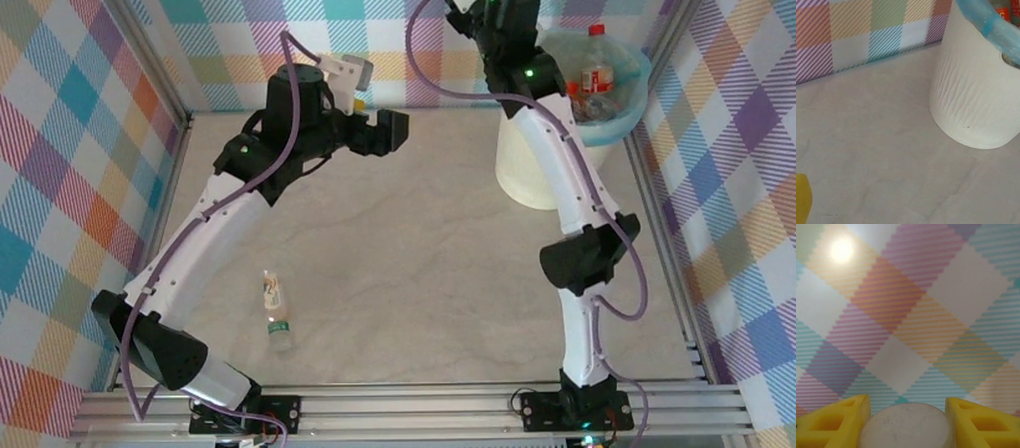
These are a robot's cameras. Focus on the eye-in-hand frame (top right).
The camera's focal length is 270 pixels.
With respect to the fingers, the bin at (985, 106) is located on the right.
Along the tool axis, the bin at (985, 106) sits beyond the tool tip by 12.3 inches.
